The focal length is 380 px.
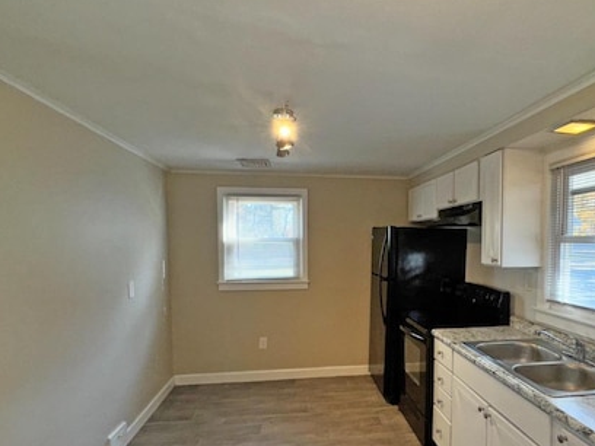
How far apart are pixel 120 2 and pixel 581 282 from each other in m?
2.57

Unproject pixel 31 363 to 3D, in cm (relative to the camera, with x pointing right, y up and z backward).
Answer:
(-129, -71, -208)

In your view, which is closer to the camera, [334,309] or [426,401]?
[426,401]

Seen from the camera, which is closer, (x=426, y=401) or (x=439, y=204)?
(x=426, y=401)

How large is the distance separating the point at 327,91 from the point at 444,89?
59cm

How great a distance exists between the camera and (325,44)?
1.57m

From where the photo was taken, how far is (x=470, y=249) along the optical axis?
336 cm

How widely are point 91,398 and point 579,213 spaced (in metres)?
3.29

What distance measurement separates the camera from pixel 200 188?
173 inches

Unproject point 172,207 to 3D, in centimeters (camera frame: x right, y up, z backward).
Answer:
(-126, 13, -437)

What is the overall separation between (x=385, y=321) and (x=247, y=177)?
7.08 feet

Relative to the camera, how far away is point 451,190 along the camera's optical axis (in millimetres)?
3123

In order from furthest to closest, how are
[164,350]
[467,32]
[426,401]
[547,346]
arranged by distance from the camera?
[164,350] > [426,401] > [547,346] > [467,32]

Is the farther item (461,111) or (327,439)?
(327,439)

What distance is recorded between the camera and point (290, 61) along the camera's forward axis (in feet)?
5.71

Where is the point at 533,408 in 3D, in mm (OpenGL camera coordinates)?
(1020, -804, -1451)

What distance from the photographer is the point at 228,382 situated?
425 cm

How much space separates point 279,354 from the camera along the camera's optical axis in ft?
14.2

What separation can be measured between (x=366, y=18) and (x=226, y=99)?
106cm

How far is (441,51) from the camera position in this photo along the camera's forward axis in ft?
5.12

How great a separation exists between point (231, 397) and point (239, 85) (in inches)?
120

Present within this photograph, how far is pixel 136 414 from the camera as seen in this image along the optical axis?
3.28m

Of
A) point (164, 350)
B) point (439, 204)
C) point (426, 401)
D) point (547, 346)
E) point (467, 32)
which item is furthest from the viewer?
point (164, 350)
